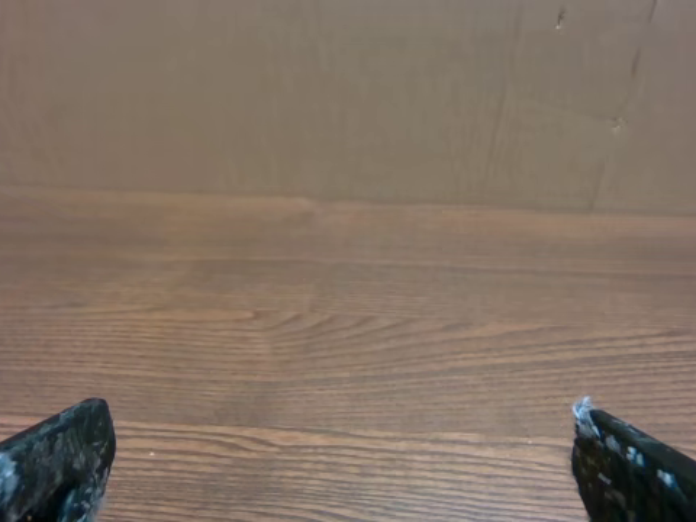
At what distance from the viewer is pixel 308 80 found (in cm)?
55.7

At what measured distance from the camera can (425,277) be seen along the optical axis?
461mm

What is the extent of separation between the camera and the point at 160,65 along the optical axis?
554 millimetres

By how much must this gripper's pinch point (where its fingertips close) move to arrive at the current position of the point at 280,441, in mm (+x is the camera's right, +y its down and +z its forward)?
(-41, 78, 197)

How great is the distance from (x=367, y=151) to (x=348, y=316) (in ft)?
0.882

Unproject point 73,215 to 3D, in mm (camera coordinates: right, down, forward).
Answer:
(-323, -54, 553)

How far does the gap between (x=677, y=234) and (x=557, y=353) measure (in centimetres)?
32.4

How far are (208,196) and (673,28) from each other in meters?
0.580

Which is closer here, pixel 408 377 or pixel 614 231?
pixel 408 377

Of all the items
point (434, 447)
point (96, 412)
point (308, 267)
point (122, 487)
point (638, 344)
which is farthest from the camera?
point (308, 267)

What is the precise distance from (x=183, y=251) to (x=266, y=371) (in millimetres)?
206

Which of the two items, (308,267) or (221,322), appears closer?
(221,322)

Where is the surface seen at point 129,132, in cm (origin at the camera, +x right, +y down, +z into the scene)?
(-27.5, -16.2, 59.4)

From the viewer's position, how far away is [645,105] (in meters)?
0.558

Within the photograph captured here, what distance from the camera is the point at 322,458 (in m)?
0.282

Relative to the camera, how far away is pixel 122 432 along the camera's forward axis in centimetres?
29.3

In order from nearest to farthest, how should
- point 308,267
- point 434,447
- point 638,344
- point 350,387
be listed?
point 434,447, point 350,387, point 638,344, point 308,267

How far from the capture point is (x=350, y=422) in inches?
12.04

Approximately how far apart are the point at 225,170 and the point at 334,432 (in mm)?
416

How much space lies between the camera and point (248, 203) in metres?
0.599

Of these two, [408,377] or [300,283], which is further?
[300,283]

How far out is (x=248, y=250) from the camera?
49.5 cm

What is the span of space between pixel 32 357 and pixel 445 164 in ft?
1.576

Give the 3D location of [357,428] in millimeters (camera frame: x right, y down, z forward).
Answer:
(6, 107, 301)

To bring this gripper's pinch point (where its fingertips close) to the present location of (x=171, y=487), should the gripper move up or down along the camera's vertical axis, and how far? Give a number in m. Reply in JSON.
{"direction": "down", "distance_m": 0.093}

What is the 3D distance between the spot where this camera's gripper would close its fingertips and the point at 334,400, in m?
0.235

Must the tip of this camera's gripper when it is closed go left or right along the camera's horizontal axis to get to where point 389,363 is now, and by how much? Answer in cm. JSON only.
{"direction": "right", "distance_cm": 3.1}
